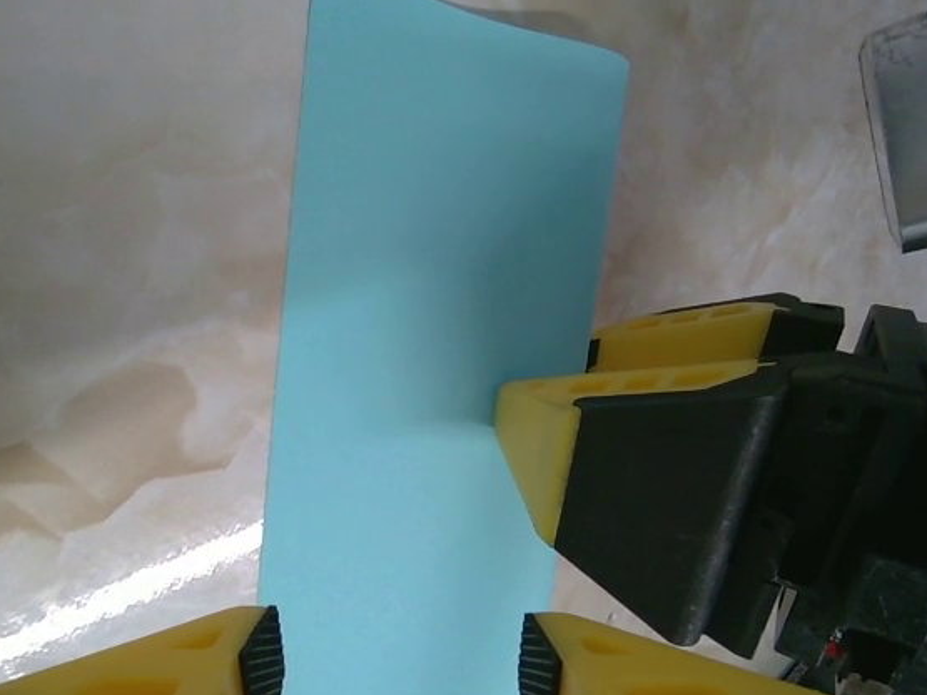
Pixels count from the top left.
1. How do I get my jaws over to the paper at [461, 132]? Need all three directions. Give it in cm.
right: 1.5, then up: 6.0, then forward: 11.0
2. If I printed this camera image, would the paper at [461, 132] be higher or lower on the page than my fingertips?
higher
